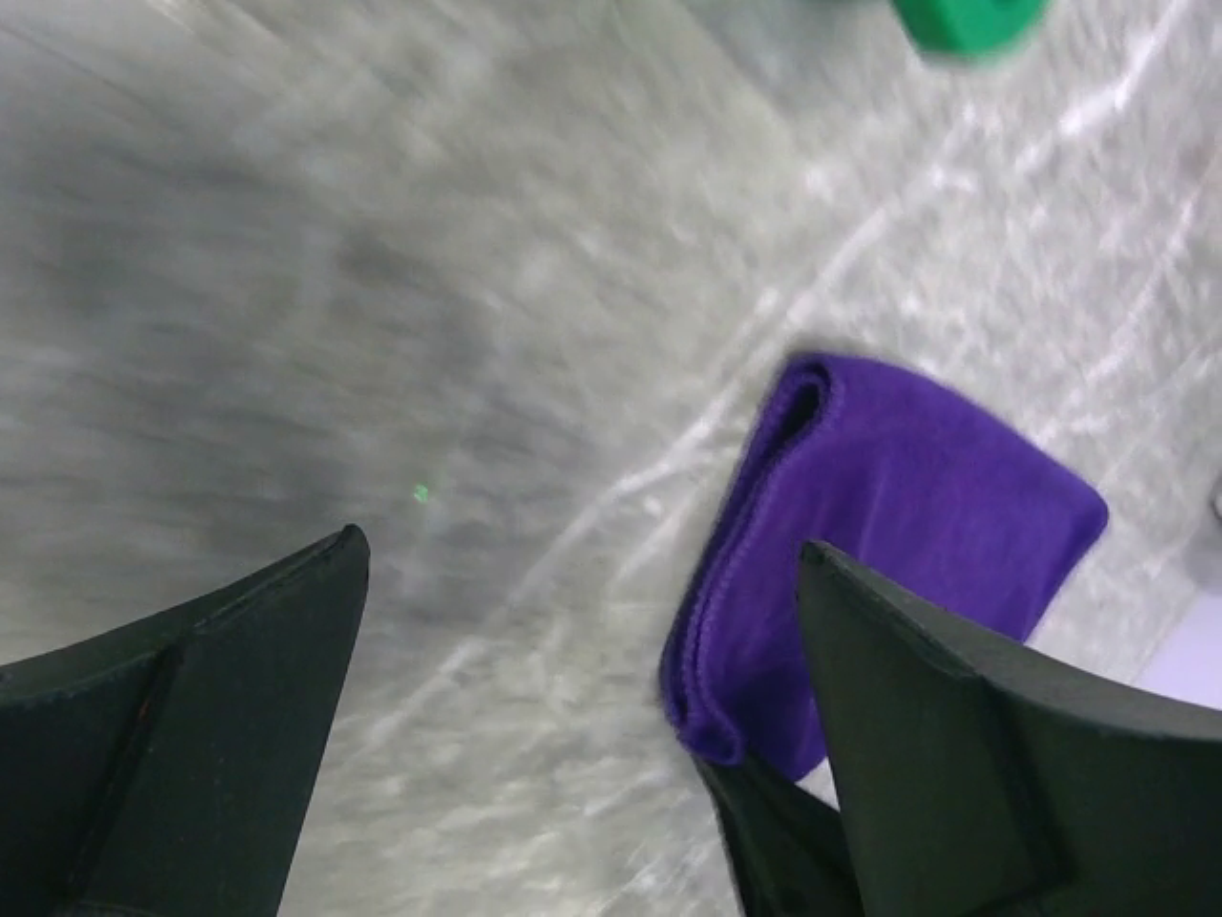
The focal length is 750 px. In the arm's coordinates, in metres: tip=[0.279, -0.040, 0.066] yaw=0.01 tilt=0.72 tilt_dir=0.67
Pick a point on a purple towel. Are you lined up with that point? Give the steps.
Purple towel: at (867, 459)
Where the gripper would land, going straight down: (460, 447)
Gap right in the picture ≈ 0.151 m
Gap up in the picture ≈ -0.039 m
Picture right, in the arm's axes = (cos(yaw), sin(yaw)) = (cos(0.01), sin(0.01)) = (1.000, 0.010)
Picture up, in the arm's axes = (-sin(yaw), cos(yaw)) = (-0.010, 1.000)
Move = gap right · picture right + gap up · picture up = 0.151 · (1.000, 0.010) + (-0.039) · (-0.010, 1.000) = (0.151, -0.037) m
New position = tip + move = (0.279, -0.040) + (0.151, -0.037) = (0.430, -0.077) m
Length of the move = √(0.151² + (-0.037)²) = 0.155 m
Lined up (within 0.02 m)? 0.155 ≥ 0.02, so no
